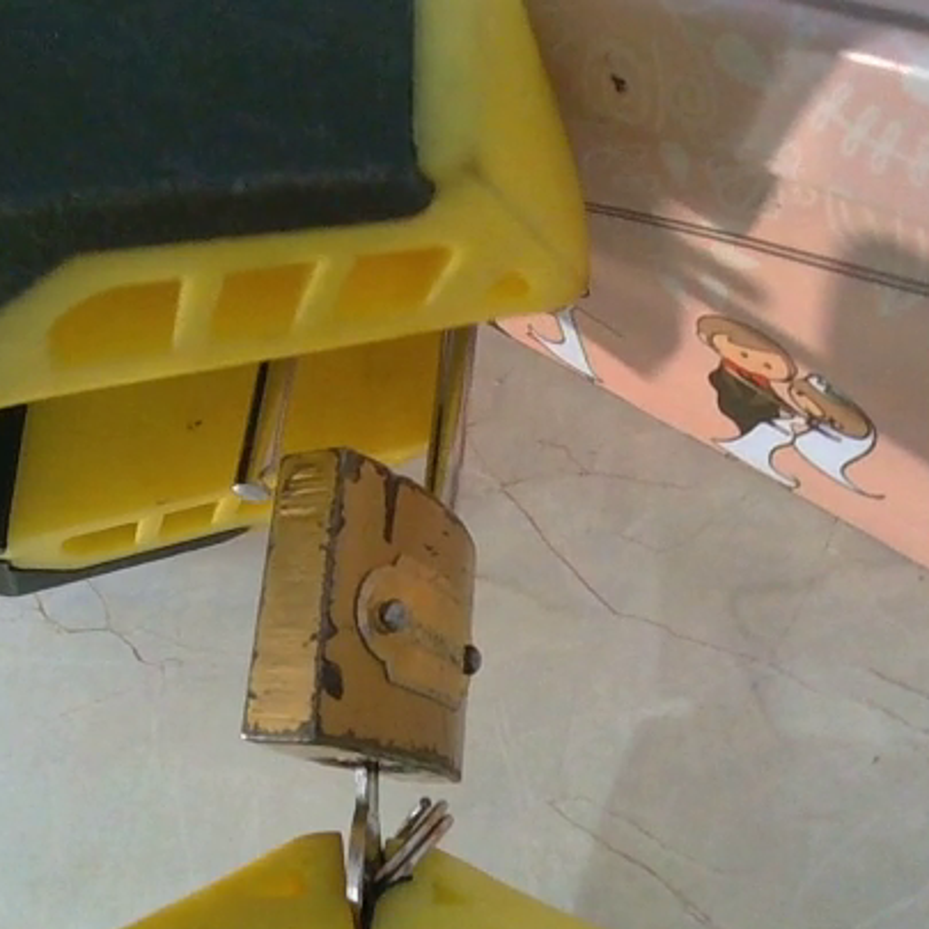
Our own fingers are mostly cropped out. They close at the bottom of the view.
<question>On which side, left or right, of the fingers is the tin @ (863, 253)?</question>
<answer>right</answer>
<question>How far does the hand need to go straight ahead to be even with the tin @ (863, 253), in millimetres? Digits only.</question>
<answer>18</answer>
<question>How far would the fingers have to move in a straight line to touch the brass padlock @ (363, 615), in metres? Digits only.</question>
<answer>0.033</answer>
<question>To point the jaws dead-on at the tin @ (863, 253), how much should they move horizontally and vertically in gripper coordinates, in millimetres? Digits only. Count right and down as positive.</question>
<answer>[46, -61]</answer>
